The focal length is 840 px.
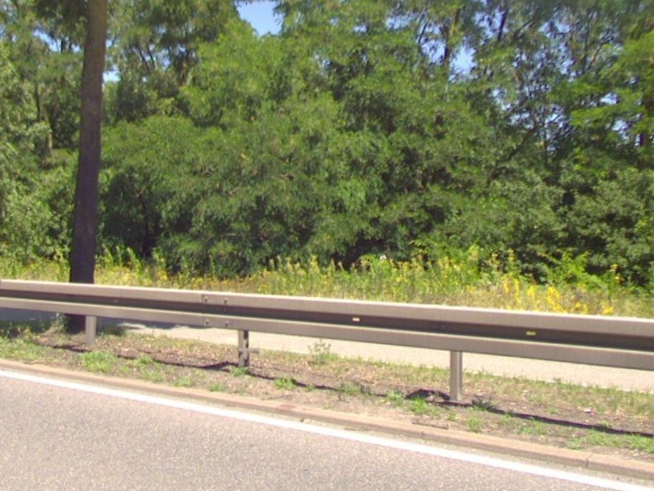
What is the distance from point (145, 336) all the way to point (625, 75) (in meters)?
13.9

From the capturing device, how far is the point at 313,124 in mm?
18785

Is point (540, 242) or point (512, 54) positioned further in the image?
point (512, 54)

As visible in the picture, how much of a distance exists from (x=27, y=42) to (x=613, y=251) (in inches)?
757

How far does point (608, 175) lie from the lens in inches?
715

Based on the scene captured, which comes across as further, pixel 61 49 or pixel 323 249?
pixel 61 49

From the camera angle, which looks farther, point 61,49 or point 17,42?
point 61,49

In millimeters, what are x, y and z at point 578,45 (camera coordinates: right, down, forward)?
(8109, -6396, 28820)

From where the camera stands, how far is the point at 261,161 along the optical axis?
18.0 m

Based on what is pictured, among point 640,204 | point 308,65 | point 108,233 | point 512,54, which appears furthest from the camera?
point 108,233

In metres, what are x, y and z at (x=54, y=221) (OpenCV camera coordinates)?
(-7.75, -0.63, 23.00)

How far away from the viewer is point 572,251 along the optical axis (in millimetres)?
18405

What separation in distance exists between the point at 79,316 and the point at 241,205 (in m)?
9.74

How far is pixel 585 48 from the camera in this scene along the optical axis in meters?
28.8

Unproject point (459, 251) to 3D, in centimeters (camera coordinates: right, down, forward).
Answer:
(275, 11, 1868)

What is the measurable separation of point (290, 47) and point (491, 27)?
5.07 meters

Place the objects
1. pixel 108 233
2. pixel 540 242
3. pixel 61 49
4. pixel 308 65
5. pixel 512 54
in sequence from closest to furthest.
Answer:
pixel 540 242, pixel 512 54, pixel 308 65, pixel 108 233, pixel 61 49

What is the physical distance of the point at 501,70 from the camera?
20173 mm

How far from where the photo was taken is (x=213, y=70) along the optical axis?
1976 cm

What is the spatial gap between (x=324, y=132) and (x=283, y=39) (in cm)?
587

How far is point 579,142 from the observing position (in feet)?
64.9

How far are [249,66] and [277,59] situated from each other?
1.51m

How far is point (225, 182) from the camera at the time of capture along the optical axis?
18.0 metres
